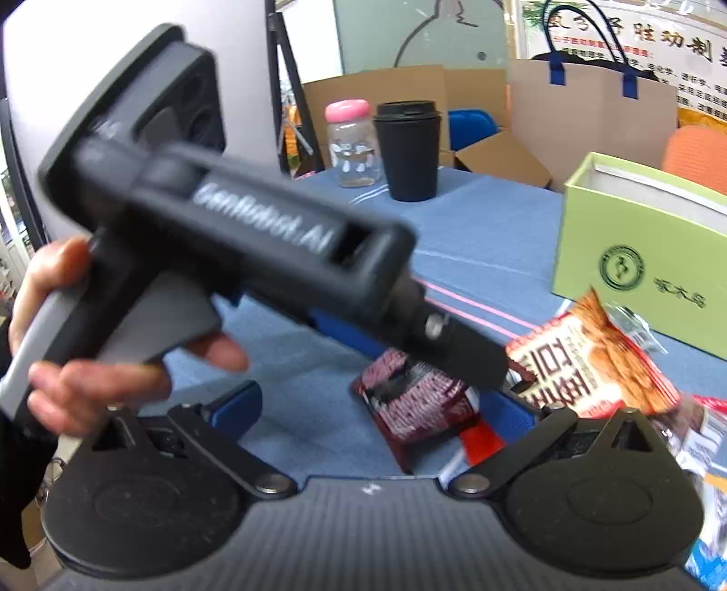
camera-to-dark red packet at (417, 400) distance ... 146 mm
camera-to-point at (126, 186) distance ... 79 mm
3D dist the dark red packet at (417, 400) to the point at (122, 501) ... 125 mm
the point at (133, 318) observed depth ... 109 mm
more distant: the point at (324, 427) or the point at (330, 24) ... the point at (330, 24)
